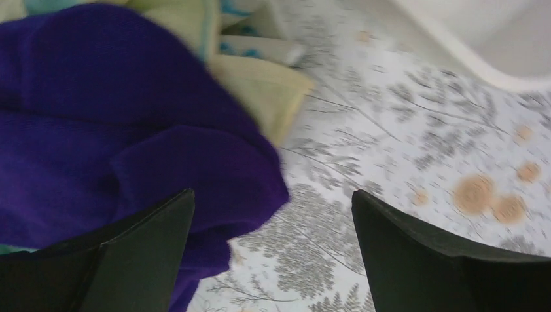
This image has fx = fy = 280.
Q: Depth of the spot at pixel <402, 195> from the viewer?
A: Approximately 258 mm.
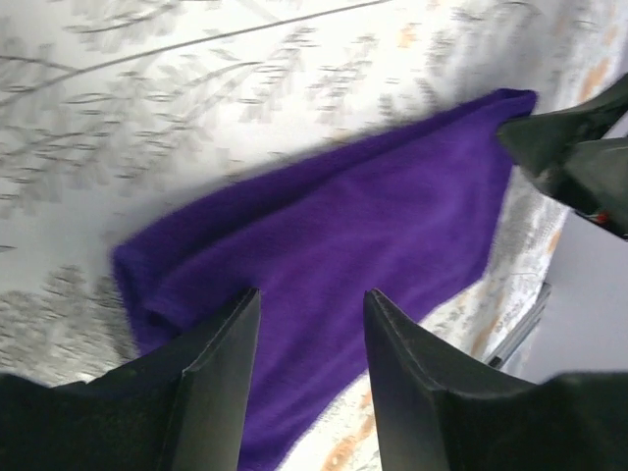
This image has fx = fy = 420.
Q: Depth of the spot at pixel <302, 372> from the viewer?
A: Approximately 215 mm.
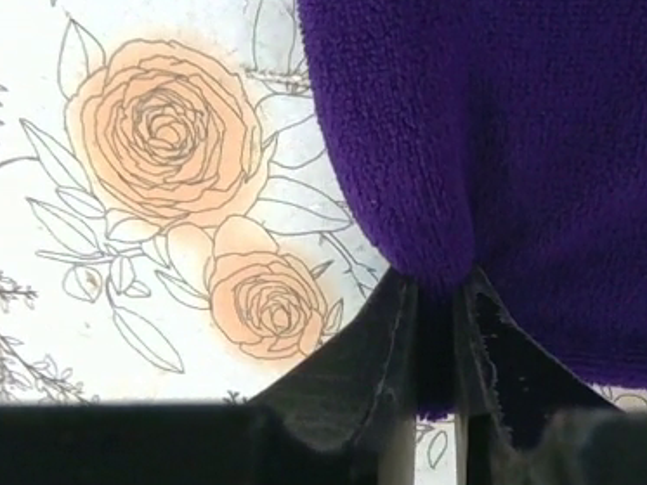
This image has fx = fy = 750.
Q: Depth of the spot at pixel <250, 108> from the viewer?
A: Approximately 150 mm.
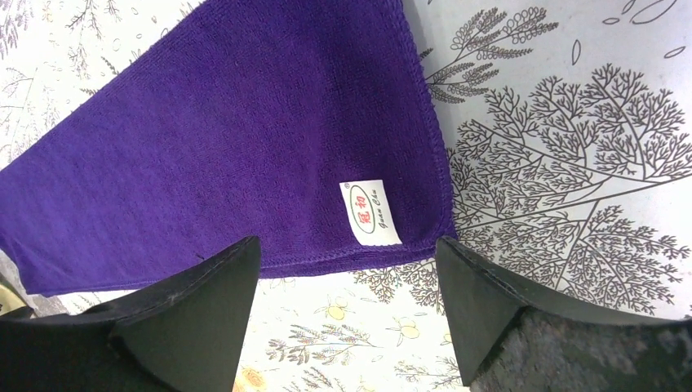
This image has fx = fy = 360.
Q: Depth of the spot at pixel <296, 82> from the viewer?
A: Approximately 158 mm.
